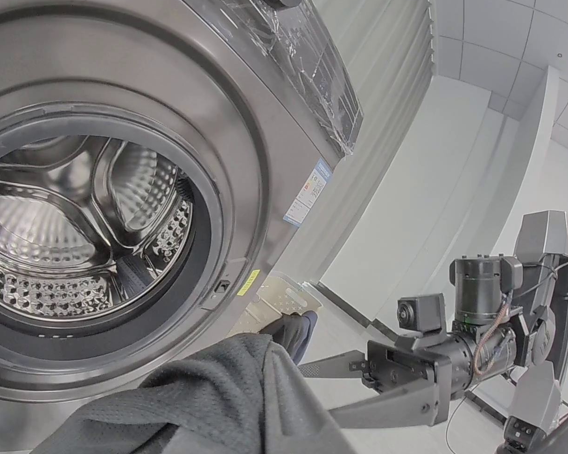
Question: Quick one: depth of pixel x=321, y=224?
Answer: Roughly 182.5 cm from the viewpoint.

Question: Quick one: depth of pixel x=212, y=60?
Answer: Roughly 16.5 cm from the viewpoint.

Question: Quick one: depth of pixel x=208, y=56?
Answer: Roughly 16.1 cm from the viewpoint.

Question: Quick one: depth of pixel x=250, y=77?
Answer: Roughly 19.7 cm from the viewpoint.

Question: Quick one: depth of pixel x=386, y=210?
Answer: Roughly 237.7 cm from the viewpoint.

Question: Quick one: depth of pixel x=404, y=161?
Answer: Roughly 237.7 cm from the viewpoint.

